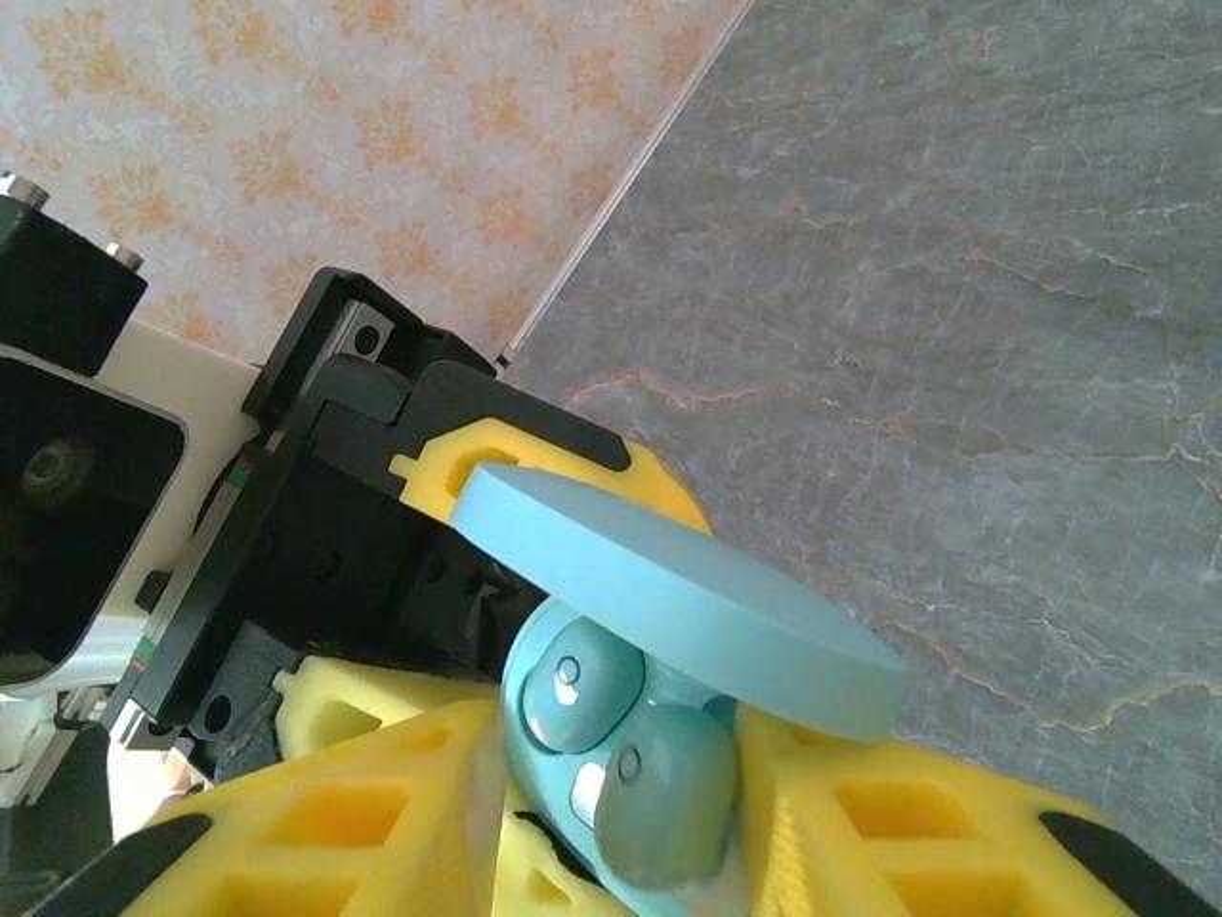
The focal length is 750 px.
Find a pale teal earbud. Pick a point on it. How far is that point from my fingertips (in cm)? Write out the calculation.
Where the fingertips would meet: at (621, 733), depth ≈ 9.3 cm
Pale teal earbud: at (663, 810), depth ≈ 8.2 cm
Ahead = object depth − fingertip depth = 8.2 − 9.3 = -1.1 cm
Right of the fingertips ≈ 0.5 cm
Down from the fingertips ≈ 0.4 cm
Straight-line distance = √(ahead² + right² + down²) = √((-1.1)² + 0.5² + 0.4²) = 1.3 cm
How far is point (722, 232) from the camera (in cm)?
53.3
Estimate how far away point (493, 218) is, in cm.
67.4
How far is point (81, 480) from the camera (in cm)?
9.6
